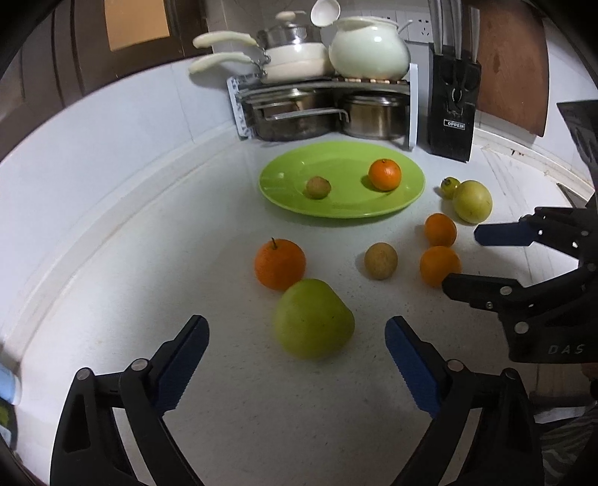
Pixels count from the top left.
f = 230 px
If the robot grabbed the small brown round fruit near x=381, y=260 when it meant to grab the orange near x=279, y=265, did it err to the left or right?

Right.

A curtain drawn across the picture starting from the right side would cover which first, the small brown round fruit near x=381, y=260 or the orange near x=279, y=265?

The small brown round fruit.

